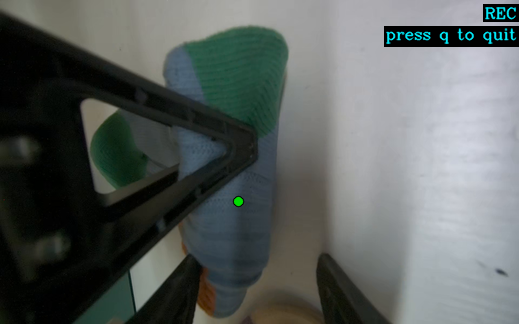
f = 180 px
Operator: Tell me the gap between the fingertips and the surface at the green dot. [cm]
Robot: 3.7
